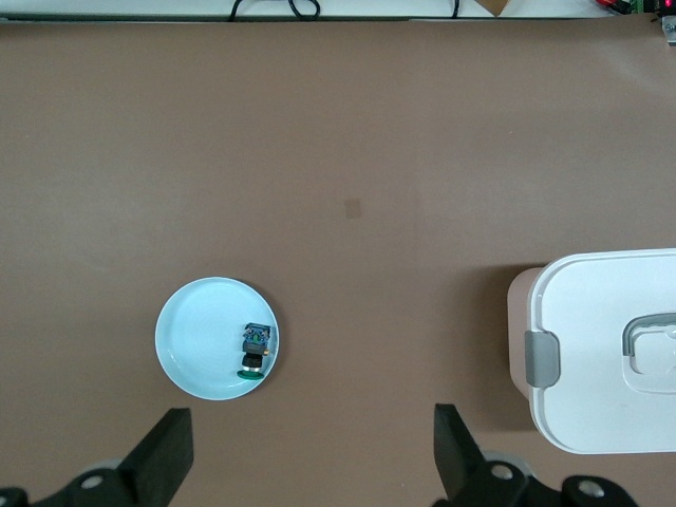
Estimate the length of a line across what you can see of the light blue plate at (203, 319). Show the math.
Real span: about 18.2 cm
Edge pixels: (217, 278), (217, 399)
Apparent span = 399 - 278 = 121 px
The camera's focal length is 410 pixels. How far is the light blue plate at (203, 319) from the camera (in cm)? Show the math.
Depth = focal length * real span / apparent span = 410 * 18.2 / 121 = 61.7 cm
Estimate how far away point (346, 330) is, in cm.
62.3
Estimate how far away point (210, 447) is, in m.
0.63
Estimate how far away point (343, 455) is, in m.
0.63
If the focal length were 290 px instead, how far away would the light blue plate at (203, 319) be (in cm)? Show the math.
Depth = focal length * real span / apparent span = 290 * 18.2 / 121 = 43.6 cm
